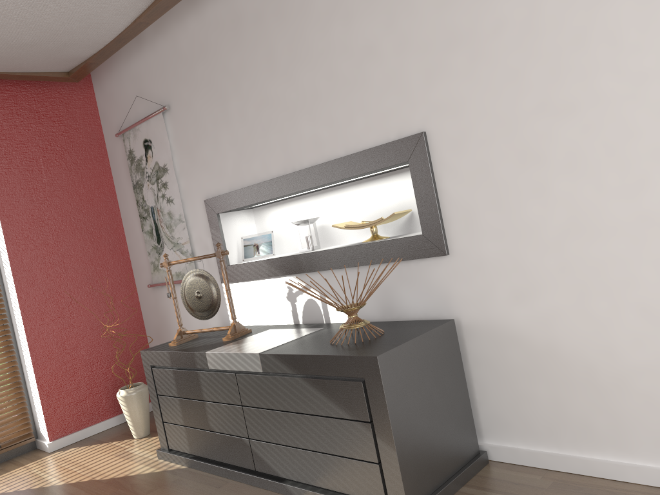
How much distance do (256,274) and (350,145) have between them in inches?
39.2

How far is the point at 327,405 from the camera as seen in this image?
2154 mm

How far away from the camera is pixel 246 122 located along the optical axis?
3066mm

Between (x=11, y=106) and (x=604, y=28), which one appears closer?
(x=604, y=28)

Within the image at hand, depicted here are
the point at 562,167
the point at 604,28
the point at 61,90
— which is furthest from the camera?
the point at 61,90

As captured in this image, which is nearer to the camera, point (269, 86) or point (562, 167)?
point (562, 167)

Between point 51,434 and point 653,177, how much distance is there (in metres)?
3.68

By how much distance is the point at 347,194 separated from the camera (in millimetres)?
2996

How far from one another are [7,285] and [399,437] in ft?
9.72

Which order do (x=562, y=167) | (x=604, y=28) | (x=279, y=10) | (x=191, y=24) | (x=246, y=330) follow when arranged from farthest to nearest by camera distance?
1. (x=191, y=24)
2. (x=246, y=330)
3. (x=279, y=10)
4. (x=562, y=167)
5. (x=604, y=28)

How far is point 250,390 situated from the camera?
8.14 feet

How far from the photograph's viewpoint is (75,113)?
4.05 metres

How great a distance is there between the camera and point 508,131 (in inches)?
81.9

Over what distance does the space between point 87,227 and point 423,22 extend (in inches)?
111

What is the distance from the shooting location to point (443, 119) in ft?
7.40

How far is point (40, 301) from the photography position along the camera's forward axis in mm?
3741

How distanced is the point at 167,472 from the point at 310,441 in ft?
3.54

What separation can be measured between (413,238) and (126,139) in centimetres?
241

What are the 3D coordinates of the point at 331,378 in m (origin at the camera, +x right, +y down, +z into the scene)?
(0.01, 0.49, 2.15)

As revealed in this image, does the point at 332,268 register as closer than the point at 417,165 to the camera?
No

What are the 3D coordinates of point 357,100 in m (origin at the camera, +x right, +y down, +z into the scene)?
(0.12, -0.65, 2.53)

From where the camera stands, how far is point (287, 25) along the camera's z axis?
2.74 metres

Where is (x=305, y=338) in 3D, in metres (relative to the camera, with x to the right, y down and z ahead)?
(-0.11, 0.40, 2.53)
